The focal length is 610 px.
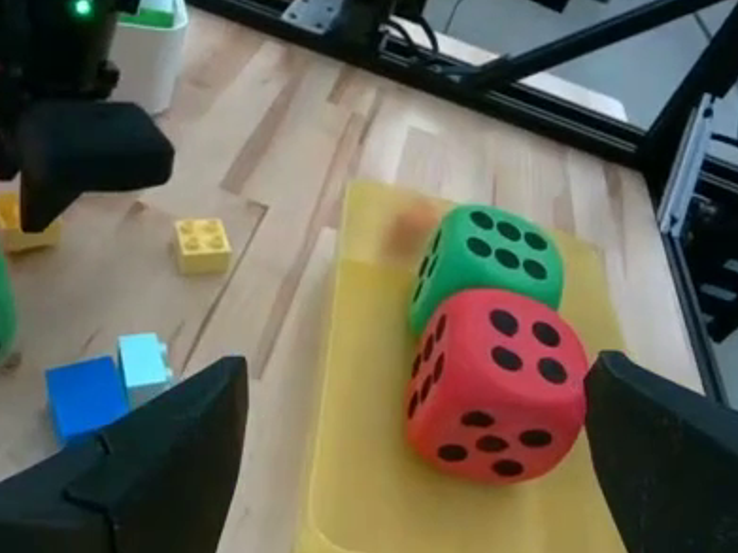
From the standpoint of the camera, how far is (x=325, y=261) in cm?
45.0

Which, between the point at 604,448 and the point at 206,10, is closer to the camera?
the point at 604,448

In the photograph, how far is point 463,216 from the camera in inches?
15.64

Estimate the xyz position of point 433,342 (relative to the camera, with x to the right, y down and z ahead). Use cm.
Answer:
(3.7, 3.8, 35.7)

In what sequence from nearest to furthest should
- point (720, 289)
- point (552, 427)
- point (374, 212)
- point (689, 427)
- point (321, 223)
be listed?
point (689, 427) → point (552, 427) → point (374, 212) → point (321, 223) → point (720, 289)

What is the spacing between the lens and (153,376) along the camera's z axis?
307mm

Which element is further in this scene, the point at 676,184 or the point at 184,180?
the point at 676,184

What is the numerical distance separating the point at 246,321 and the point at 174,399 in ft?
1.014

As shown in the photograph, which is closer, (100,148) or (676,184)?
(100,148)

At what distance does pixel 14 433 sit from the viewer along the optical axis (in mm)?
299

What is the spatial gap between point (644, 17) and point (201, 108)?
443 mm

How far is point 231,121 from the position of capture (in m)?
0.537

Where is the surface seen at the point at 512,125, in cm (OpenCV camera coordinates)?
(16.2, -17.1, 69.4)

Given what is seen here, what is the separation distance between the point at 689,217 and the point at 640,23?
0.245 metres

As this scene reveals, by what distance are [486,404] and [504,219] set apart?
5.78 inches

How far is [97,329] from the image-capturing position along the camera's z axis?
353 mm

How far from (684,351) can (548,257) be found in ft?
0.638

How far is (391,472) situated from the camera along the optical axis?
0.347 m

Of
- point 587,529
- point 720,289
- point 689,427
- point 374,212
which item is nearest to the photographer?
point 689,427

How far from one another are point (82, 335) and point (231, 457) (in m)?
0.291

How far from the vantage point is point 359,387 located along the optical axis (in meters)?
0.381

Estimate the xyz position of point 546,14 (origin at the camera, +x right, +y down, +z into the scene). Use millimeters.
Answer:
(312, -462, 1074)

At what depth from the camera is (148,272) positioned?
0.393 meters
